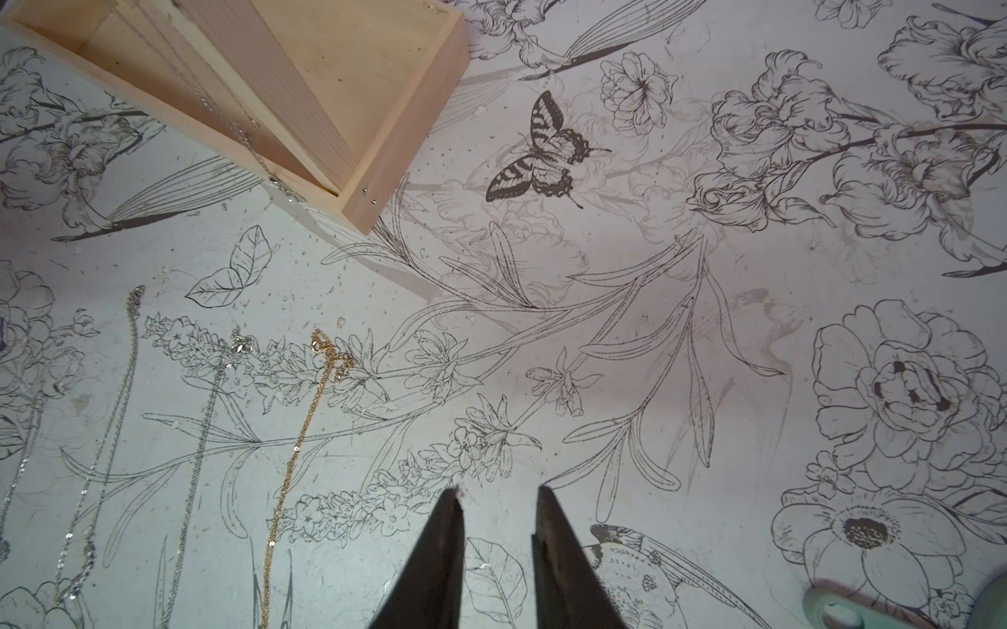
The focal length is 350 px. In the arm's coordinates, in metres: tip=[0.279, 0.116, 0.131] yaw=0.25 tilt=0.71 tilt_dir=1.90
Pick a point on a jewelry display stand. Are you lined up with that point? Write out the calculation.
Jewelry display stand: at (341, 82)
Spot straight below the gripper: (510, 450)
Gap right in the image ≈ -0.128 m
Gap up in the image ≈ 0.249 m
Image right, in the arm's axes = (cos(yaw), sin(yaw)) = (cos(0.25), sin(0.25)) = (0.969, 0.247)
Image up, in the arm's axes = (-sin(yaw), cos(yaw)) = (-0.247, 0.969)
Move = gap right * image right + gap up * image up = -0.128 * (0.969, 0.247) + 0.249 * (-0.247, 0.969) = (-0.186, 0.210) m
Goal = tip + move = (0.279, 0.116) + (-0.186, 0.210) = (0.093, 0.326) m
Length of the move = sqrt((-0.186)^2 + 0.210^2) = 0.281 m
Lined up (within 0.02 m)? 0.281 >= 0.02, so no
